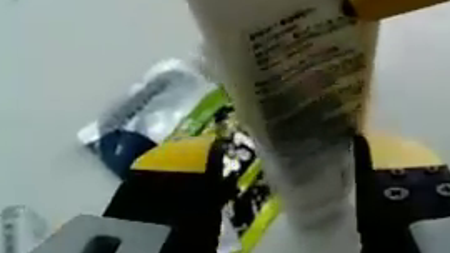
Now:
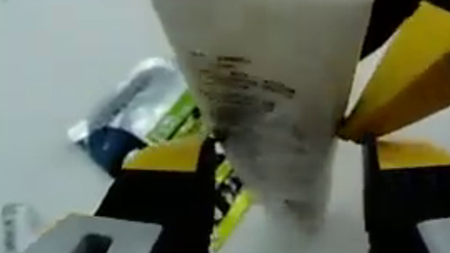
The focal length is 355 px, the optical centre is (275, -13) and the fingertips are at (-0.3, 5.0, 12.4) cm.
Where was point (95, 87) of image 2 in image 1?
[106, 88]
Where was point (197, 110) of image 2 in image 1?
[222, 111]
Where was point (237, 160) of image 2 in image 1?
[266, 162]
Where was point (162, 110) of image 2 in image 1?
[181, 114]
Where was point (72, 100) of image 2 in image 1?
[80, 102]
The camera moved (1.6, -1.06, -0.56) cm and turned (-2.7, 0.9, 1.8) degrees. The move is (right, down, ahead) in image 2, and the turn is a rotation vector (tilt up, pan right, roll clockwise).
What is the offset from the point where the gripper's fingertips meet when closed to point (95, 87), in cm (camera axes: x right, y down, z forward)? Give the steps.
Match in image 1: (106, 88)
Lens distortion: too large to triangulate
Estimated depth ≈ 28.5 cm
Right of the camera ≈ -16.5 cm
Down from the camera ≈ 9.2 cm
From the fingertips = (right, down, depth) − fingertips = (-16.5, 9.2, 28.5) − (-0.3, 5.0, 12.4) = (-16.2, 4.2, 16.1) cm
Between the fingers? no
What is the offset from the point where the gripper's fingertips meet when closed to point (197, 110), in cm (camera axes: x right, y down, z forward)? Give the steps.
Match in image 1: (222, 111)
Lens distortion: too large to triangulate
Estimated depth ≈ 25.5 cm
Right of the camera ≈ -6.0 cm
Down from the camera ≈ 9.5 cm
From the fingertips = (right, down, depth) − fingertips = (-6.0, 9.5, 25.5) − (-0.3, 5.0, 12.4) = (-5.7, 4.5, 13.1) cm
Between the fingers? no
